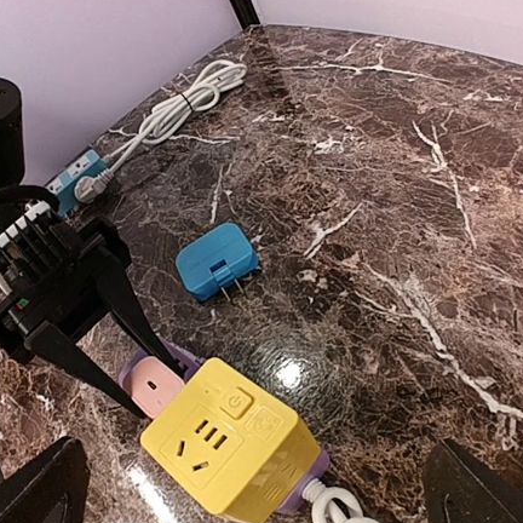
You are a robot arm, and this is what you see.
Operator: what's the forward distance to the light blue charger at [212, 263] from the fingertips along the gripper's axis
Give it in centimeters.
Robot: 24.8 cm
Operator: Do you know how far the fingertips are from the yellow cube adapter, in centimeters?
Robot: 8.3 cm
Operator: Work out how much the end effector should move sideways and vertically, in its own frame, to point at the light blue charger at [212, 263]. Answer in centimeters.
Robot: 3.8 cm to the left; 6.6 cm down
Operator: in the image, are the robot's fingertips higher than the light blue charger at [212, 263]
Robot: no
